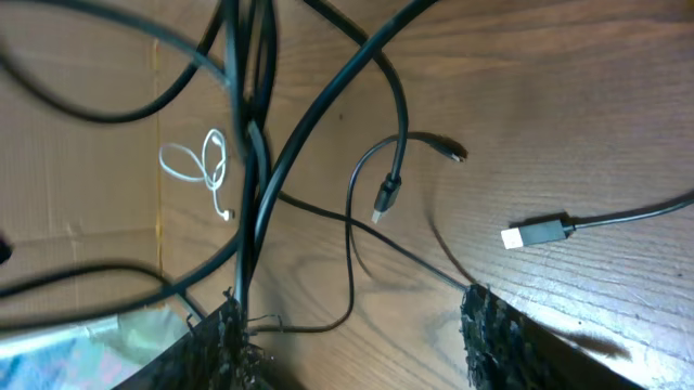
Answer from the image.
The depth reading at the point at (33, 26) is 71.1 centimeters.
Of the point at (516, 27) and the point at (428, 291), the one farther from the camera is the point at (428, 291).
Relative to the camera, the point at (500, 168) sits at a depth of 25.6 centimeters.
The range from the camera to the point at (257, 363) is 54.1 centimeters.
